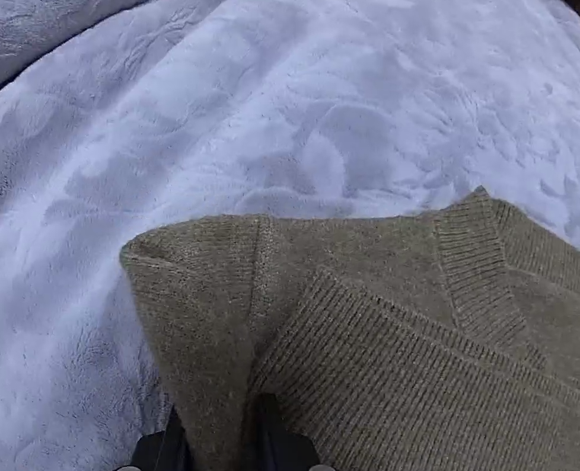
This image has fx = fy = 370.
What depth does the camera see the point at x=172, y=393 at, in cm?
9 cm

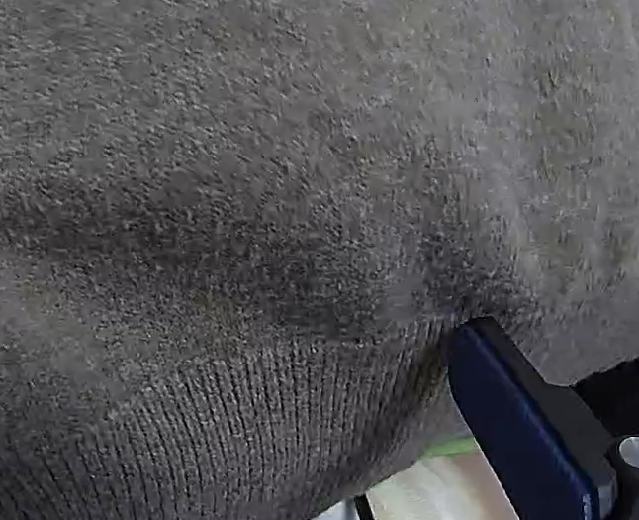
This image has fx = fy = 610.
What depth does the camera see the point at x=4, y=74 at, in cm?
7 cm

